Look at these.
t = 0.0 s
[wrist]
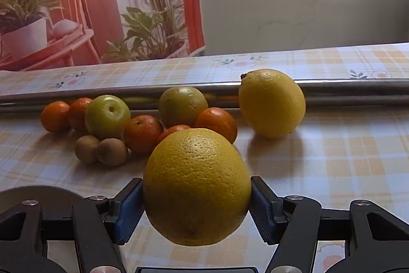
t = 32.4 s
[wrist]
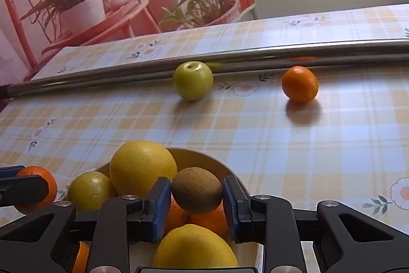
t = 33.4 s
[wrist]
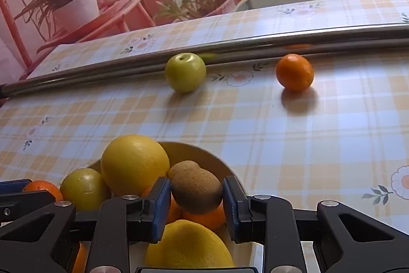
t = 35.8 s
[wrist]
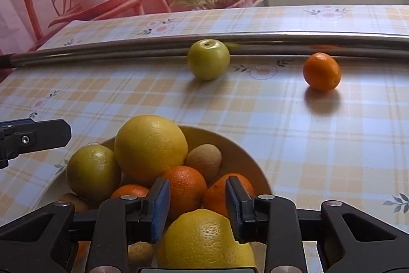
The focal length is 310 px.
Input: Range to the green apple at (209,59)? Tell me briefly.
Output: Depth: 32.7 cm.
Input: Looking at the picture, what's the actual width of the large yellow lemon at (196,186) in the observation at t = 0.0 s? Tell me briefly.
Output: Close to 4.4 cm.
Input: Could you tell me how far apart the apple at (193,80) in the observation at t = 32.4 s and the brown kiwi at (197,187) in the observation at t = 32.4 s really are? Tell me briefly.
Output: About 22.4 cm, straight-line.
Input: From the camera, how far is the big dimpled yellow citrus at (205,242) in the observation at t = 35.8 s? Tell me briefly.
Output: Estimated at 14.8 cm.
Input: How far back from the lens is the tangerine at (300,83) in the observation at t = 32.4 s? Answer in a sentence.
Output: It's roughly 29.4 cm from the lens.
